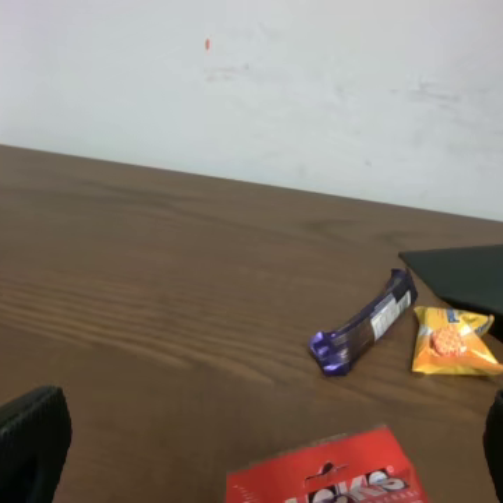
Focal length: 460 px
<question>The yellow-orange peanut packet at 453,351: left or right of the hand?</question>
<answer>My answer: right.</answer>
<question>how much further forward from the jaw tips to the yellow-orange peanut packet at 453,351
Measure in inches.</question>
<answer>Roughly 7.8 in ahead of the tips.</answer>
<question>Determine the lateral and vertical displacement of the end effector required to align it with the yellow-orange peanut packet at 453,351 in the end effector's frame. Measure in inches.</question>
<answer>It's 5.2 in to the right and 5.6 in down in the gripper's frame.</answer>
